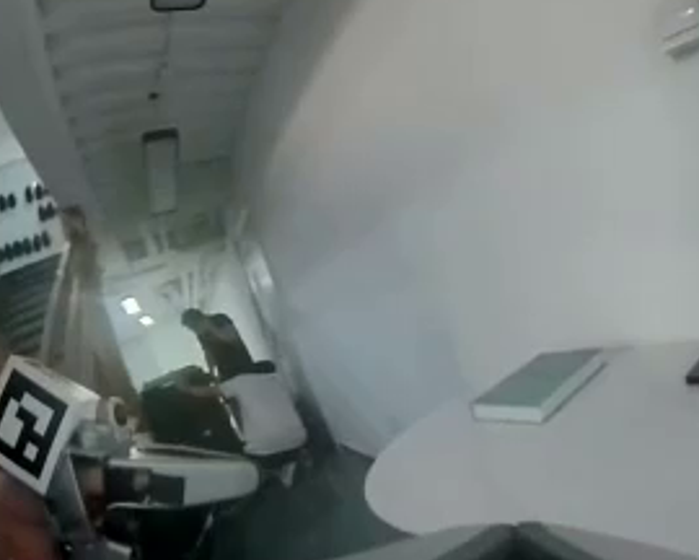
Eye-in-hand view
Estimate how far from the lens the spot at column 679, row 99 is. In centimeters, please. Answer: 49.8cm
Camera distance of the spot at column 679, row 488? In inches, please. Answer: 10.3in
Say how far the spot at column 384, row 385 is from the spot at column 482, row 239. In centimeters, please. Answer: 112.4cm
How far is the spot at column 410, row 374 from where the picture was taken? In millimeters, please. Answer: 1655mm
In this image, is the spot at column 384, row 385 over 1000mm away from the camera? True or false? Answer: true
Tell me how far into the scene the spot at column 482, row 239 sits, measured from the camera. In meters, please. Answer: 1.050m
